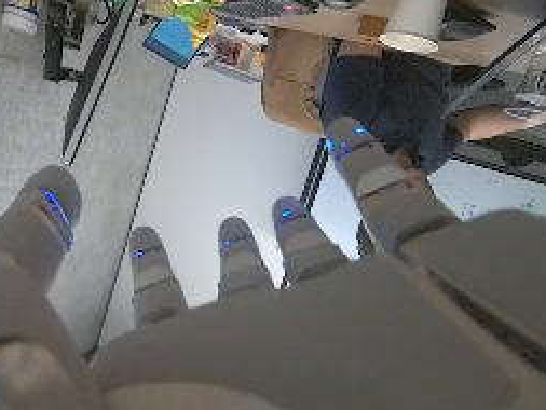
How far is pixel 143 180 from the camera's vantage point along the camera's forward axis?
2.52 meters

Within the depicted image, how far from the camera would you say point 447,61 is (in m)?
1.43

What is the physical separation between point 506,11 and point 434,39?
0.20 meters

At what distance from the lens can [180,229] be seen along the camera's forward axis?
2.49 meters

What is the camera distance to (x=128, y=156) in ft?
7.45

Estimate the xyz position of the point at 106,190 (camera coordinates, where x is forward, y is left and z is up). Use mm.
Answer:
(2178, 780, 56)

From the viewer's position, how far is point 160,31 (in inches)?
65.15

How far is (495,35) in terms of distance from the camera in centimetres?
113.2

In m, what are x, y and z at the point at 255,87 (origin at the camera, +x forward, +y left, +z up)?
(2.414, 0.096, 0.530)

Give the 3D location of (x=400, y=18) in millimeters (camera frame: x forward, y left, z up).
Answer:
(883, -194, 286)

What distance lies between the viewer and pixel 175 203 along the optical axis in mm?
2494

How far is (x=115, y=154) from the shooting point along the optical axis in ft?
7.05

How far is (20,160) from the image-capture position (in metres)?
1.51
